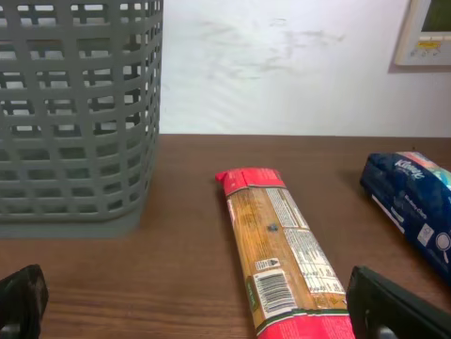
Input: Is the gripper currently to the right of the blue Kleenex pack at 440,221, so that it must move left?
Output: No
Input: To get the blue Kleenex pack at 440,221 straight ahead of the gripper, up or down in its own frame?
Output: Down
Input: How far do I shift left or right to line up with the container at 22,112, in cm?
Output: Left: 15.2 centimetres
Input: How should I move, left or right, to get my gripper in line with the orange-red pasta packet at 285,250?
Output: Right
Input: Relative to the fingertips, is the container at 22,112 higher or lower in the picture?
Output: Higher
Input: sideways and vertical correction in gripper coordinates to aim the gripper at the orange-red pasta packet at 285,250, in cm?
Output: Right: 8.4 centimetres / down: 12.4 centimetres
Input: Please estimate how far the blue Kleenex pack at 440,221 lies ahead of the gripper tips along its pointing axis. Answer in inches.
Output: 7.5 inches
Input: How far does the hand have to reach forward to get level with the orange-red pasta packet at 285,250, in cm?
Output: 16.6 centimetres
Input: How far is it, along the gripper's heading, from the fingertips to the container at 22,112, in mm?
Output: 183 millimetres
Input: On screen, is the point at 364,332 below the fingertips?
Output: Yes
